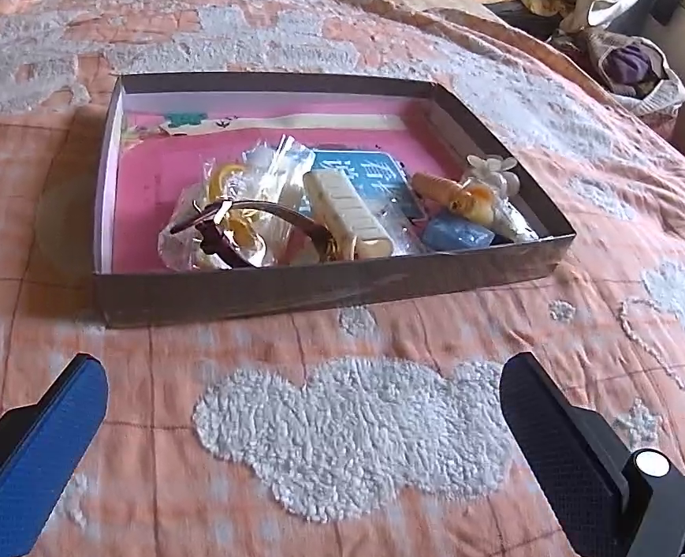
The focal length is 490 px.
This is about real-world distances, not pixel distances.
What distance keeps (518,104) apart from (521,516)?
49.3 cm

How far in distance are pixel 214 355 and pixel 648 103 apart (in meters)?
1.598

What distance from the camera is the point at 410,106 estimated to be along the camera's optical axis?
44.9cm

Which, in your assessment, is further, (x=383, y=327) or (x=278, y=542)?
(x=383, y=327)

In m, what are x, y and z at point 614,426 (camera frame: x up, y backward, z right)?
(-0.093, -0.255, 0.166)

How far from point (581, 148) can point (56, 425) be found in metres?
0.567

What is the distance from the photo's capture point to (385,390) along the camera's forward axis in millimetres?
251

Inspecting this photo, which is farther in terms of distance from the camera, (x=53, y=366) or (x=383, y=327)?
(x=383, y=327)

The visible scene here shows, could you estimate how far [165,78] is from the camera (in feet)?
1.180

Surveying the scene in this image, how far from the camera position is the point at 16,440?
0.069 meters

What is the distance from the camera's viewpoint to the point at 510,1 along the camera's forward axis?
1.494m

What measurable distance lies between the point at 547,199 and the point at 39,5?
0.714m

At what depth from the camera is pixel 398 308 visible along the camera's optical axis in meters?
0.287

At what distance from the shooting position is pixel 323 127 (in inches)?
16.10

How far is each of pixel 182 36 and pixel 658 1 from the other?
6.401ft

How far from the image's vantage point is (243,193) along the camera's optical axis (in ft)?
0.897

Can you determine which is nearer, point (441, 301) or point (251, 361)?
point (251, 361)

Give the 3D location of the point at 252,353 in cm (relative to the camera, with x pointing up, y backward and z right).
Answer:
(-3.9, -24.5, -4.5)

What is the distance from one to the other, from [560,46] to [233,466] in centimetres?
172.7

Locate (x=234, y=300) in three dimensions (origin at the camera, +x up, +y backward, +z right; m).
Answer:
(-0.012, -0.243, -0.055)

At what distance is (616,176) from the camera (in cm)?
48.2

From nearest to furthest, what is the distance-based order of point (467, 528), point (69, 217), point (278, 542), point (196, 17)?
point (278, 542) < point (467, 528) < point (69, 217) < point (196, 17)

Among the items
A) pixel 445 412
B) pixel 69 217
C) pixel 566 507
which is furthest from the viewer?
pixel 69 217
